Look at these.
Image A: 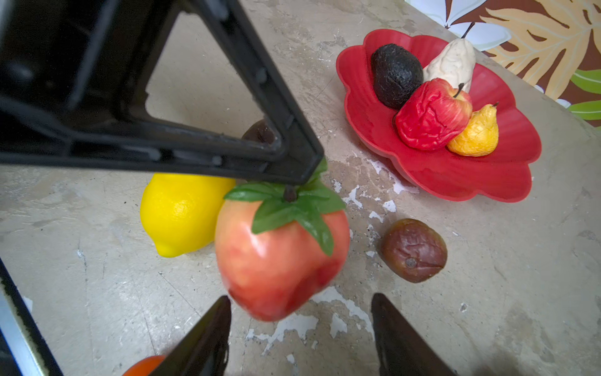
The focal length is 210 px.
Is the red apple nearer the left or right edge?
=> Right
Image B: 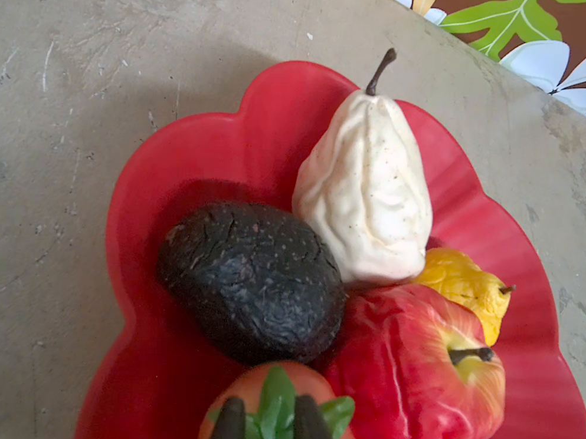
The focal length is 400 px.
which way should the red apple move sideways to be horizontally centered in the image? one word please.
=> Left
